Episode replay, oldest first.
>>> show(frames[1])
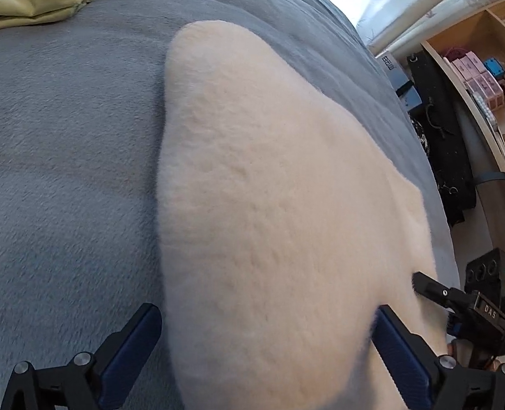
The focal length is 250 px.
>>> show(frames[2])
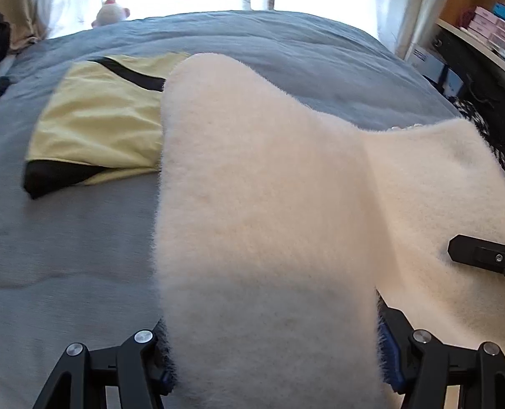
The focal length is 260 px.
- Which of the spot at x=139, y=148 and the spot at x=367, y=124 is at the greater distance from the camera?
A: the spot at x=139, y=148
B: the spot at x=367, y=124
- B
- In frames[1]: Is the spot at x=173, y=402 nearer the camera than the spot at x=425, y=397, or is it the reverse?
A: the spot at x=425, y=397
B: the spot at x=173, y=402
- A
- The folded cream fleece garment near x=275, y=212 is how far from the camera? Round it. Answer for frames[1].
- 3 inches
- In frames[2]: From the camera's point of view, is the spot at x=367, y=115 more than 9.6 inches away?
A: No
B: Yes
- B
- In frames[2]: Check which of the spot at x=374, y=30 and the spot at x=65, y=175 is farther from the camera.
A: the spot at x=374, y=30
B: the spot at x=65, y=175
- A
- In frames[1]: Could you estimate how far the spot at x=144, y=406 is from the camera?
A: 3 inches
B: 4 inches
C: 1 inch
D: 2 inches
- A
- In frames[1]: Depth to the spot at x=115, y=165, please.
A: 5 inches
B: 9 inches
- A
